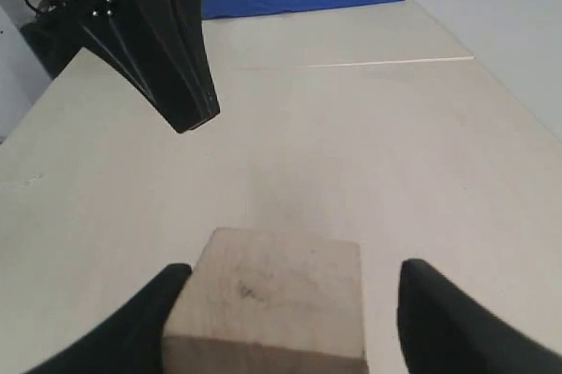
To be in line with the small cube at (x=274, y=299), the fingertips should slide 0.5 cm to the left.
